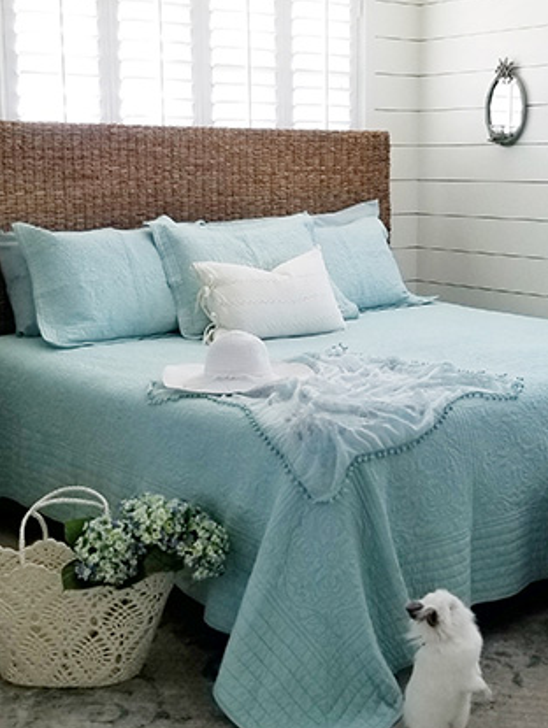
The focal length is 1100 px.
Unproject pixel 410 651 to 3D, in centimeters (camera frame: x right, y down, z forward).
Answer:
(32, 67, 258)

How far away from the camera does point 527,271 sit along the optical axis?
193 inches

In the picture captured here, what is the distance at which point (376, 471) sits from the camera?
2.52 metres

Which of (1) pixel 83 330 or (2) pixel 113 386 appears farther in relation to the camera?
(1) pixel 83 330

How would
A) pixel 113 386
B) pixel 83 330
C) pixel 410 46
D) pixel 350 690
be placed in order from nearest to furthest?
1. pixel 350 690
2. pixel 113 386
3. pixel 83 330
4. pixel 410 46

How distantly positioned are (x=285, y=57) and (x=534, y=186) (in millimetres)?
1255

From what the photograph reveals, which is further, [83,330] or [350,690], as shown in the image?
[83,330]

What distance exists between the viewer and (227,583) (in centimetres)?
267

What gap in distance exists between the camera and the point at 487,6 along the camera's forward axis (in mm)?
4953

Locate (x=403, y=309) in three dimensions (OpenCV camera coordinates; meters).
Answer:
(0.52, -0.22, 4.40)

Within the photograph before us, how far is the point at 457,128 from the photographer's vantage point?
5199 millimetres

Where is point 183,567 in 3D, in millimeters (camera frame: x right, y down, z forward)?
(-207, 469, 2591)

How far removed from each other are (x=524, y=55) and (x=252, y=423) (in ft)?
9.39

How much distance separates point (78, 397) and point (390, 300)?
5.29 feet

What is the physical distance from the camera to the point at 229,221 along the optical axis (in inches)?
176

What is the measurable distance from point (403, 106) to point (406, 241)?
26.3 inches

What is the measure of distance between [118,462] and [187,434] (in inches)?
12.6

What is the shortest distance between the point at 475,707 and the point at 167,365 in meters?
1.37

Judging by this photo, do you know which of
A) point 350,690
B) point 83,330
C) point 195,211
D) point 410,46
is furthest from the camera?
point 410,46

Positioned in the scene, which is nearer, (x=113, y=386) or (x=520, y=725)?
(x=520, y=725)

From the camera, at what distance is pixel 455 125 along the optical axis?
17.1 ft

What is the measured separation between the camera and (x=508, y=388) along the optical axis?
287 cm

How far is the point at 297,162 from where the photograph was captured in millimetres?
4757
